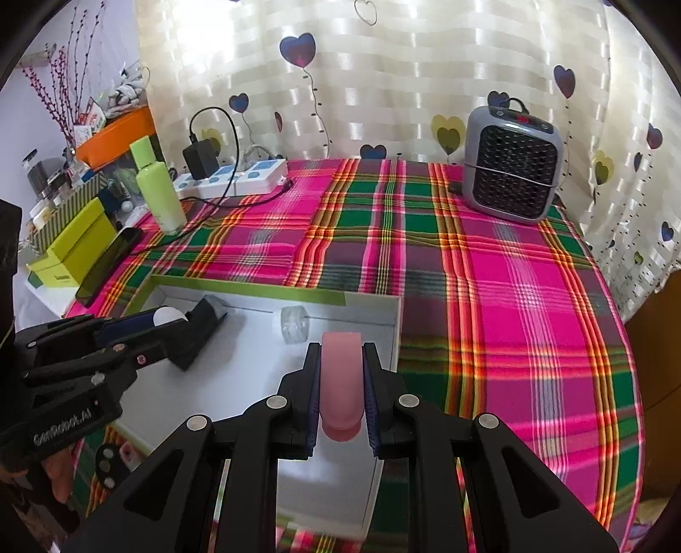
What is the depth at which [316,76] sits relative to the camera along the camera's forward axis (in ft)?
1.077

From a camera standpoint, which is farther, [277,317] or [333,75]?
[333,75]

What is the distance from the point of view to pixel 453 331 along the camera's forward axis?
184 millimetres

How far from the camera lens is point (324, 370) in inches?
4.09

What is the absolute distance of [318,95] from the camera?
35.9 centimetres

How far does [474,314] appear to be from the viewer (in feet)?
0.624

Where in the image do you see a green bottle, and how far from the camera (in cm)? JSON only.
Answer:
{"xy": [159, 191], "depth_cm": 28.2}

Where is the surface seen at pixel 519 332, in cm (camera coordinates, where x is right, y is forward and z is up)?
(14.7, 17.2, -3.8)

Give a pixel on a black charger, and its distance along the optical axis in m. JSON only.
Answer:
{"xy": [201, 159], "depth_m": 0.363}

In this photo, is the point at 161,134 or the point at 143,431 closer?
the point at 143,431

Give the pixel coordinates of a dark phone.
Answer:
[108,266]

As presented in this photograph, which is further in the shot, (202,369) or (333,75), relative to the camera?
(333,75)

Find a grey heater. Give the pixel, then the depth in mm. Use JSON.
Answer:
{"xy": [510, 163], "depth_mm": 214}

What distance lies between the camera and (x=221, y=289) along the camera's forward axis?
206 mm

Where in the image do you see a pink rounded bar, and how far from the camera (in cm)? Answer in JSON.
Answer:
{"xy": [342, 383], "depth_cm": 10.0}

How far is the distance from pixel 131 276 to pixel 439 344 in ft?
1.242

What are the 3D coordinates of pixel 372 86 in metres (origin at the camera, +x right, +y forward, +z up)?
(0.055, 0.333, 0.322)

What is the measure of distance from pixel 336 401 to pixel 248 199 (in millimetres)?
340

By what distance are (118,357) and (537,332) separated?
27.8 cm

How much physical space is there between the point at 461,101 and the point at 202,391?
514 mm

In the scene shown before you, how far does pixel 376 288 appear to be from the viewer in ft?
0.728

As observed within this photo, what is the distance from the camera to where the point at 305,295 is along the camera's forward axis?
0.610ft
